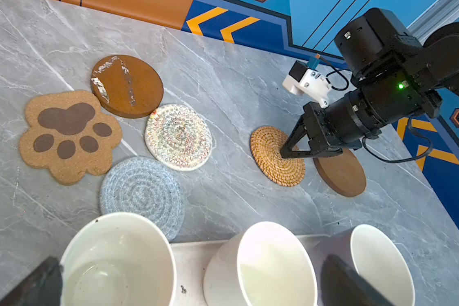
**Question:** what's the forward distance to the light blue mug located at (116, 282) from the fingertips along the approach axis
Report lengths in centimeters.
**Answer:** 11.2 cm

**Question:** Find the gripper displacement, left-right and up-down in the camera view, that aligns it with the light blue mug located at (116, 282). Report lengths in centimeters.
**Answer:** Left 7.3 cm, then down 17.1 cm

